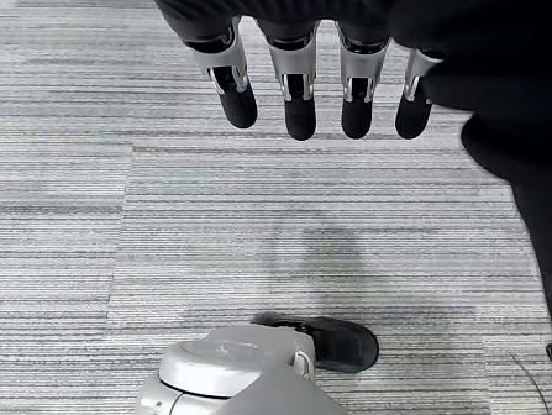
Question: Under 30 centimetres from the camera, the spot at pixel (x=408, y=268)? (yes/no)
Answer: no

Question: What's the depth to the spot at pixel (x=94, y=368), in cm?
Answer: It's about 56.9 centimetres away.

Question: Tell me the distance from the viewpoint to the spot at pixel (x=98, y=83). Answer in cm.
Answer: 69.7 centimetres from the camera.

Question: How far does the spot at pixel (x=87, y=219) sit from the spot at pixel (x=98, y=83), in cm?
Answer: Around 23.9 centimetres, point to point.

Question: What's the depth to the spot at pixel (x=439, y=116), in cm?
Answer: Roughly 62.5 centimetres.

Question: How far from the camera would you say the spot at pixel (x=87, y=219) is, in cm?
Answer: The spot at pixel (x=87, y=219) sits about 63.0 centimetres away.

